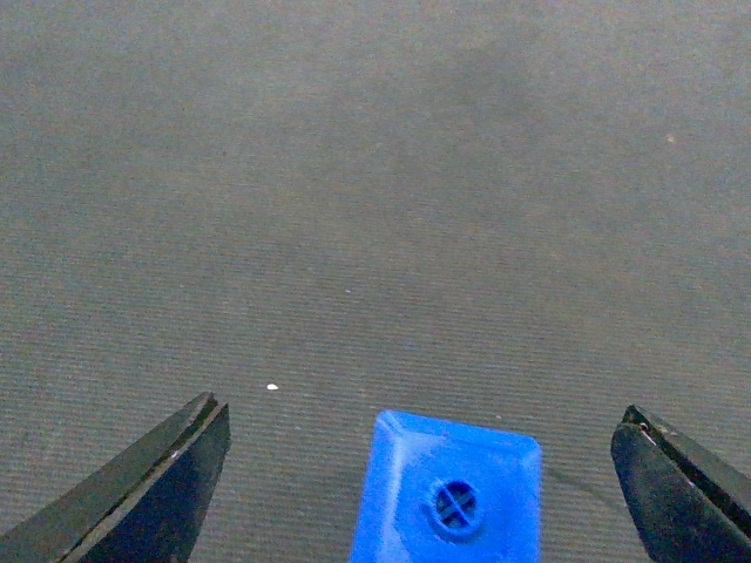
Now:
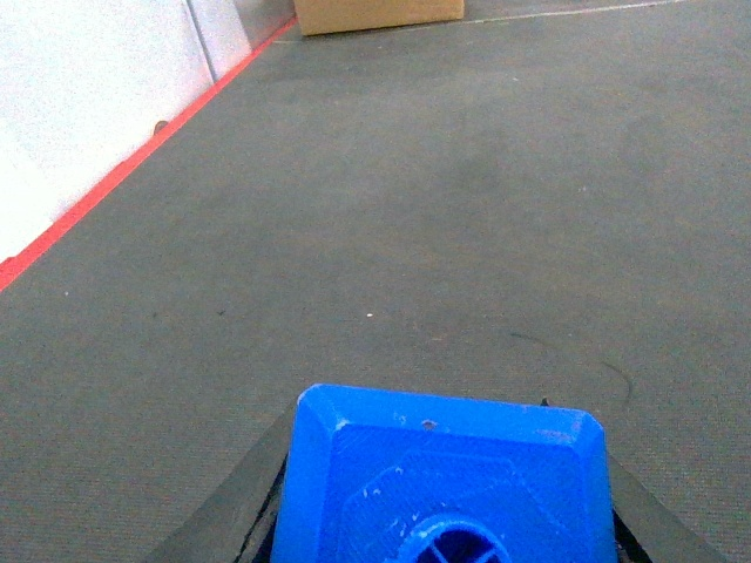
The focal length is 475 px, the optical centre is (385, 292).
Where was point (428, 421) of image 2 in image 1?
moved
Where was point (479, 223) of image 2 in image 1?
[492, 186]
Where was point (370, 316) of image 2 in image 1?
[273, 389]
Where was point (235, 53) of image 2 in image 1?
out of view
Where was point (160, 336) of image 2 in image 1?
out of view
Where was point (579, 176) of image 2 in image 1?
[657, 112]
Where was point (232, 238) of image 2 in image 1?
[35, 154]
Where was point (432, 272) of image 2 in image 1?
[402, 292]
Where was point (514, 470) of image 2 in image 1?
moved
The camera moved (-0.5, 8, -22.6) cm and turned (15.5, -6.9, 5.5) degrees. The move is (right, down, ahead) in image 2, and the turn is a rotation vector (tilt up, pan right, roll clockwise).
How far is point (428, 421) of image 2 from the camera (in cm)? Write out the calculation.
Match in image 1: it moved, so can't triangulate
Depth ≈ 6.9 cm
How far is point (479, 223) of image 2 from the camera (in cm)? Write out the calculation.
Match in image 1: (492, 186)
Lens distortion: small
Corrected for the turn = (492, 186) rotated by (-15.5, 6.9, -5.5) degrees = (546, 302)
Disparity in y = 302 - 223 = 79 px
Pixels from centre = 302 - 292 = 10 px
Depth = (focal length × move down - pixels from centre × move ahead) / disparity = (475 × 8 - 10 × (-22.6)) / 79 = (3800 - (-226)) / 79 = 4026 / 79 = 51.0 cm
